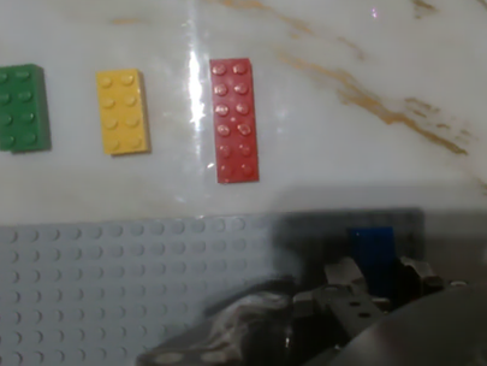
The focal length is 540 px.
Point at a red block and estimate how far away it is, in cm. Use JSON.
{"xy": [233, 120], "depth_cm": 21.5}
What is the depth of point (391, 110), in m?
0.22
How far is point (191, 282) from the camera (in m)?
0.22
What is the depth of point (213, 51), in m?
0.22
